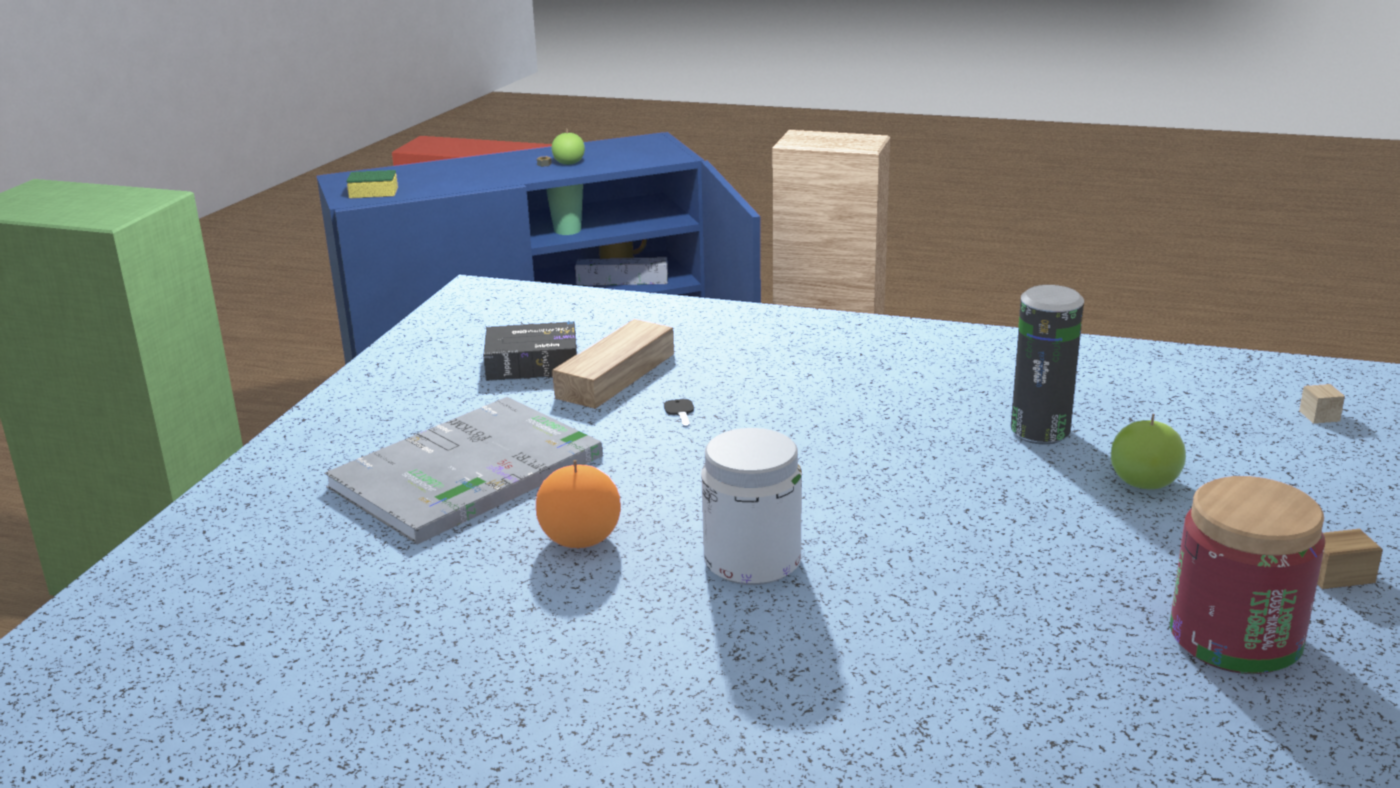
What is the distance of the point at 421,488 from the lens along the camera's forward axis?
1.17m

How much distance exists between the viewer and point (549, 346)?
1385 mm

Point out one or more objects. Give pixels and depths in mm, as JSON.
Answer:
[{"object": "jar", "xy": [752, 506], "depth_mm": 1014}]

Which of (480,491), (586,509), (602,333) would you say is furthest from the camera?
(602,333)

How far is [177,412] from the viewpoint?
8.045 feet

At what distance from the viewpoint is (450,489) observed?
116.5 cm

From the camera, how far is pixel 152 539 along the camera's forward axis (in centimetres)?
113.3

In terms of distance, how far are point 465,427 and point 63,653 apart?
393 mm

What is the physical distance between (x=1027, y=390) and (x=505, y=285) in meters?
0.66

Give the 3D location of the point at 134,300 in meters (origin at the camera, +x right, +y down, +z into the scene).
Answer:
(-0.937, -0.155, 2.313)

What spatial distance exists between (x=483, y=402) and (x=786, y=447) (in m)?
0.41

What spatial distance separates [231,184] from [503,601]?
4.14m

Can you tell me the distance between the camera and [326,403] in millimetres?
1350

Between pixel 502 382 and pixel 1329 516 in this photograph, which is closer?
pixel 1329 516

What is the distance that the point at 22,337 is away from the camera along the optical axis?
7.895ft

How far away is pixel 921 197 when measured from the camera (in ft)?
15.40

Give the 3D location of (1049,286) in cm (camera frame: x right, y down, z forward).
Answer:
(30.4, -9.4, 121.5)

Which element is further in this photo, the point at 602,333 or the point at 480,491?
the point at 602,333
